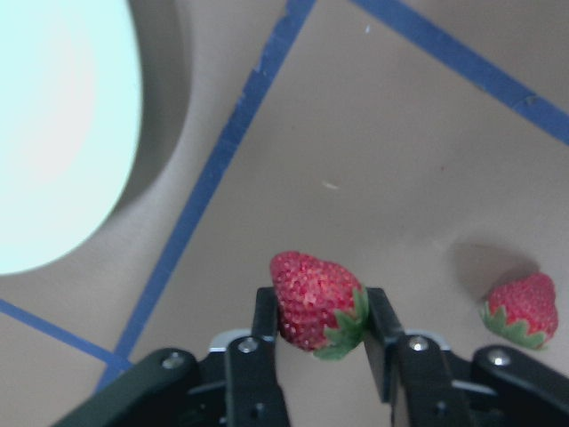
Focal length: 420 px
Query: If you measured straight from the spot at pixel [246, 100] to the spot at pixel [248, 393] with a ruler, what would you get? Tell me briefly.
Result: Around 13.0 cm.
Query: Estimate the distance from the camera to the spot at pixel [478, 288]. Answer in a sentence.
Result: It's about 21.1 cm away.
Query: What's the camera depth reading for the spot at pixel [172, 237]? Answer in a sentence.
Result: The camera is 21.4 cm from the spot at pixel [172, 237].
Query: nearer the camera? the spot at pixel [164, 138] or the spot at pixel [248, 393]
Answer in a sentence.
Result: The spot at pixel [248, 393] is nearer.
Query: What depth would a depth sensor at the camera report for the spot at pixel [174, 54]? Answer in a sentence.
Result: The spot at pixel [174, 54] sits about 17.6 cm away.
